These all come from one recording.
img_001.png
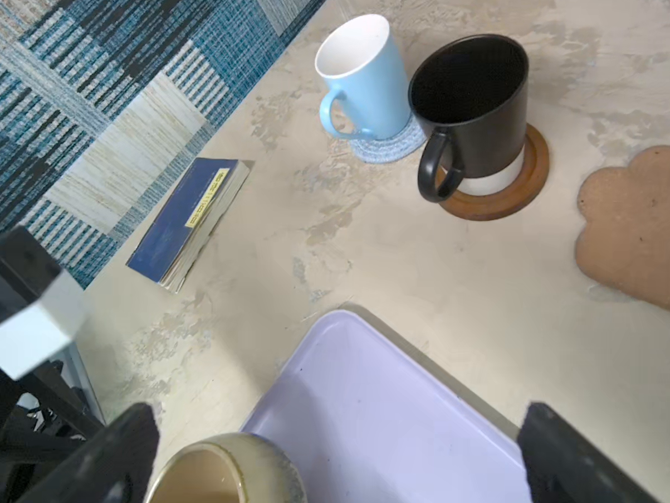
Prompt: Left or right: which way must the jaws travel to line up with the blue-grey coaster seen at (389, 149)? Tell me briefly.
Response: Hmm, right.

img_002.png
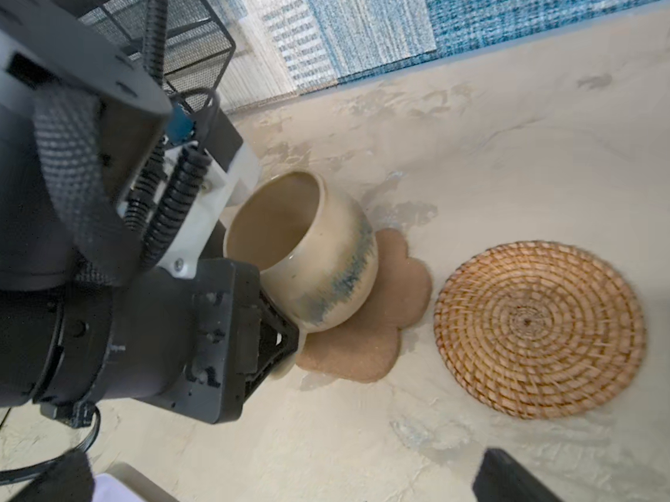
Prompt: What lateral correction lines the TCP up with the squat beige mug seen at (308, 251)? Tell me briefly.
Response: Probably 0.6 inches to the right.

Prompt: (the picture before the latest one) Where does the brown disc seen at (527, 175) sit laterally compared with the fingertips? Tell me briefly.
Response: 6.8 inches to the right, approximately.

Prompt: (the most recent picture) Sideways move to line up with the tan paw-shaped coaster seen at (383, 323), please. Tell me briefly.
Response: Probably 2.9 inches to the right.

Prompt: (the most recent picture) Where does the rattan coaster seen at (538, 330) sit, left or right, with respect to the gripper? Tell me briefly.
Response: I'm going with right.

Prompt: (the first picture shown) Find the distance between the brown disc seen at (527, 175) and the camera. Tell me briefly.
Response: About 13.2 inches from the camera.

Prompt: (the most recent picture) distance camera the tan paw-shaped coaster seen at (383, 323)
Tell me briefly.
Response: It's about 11.2 inches away.

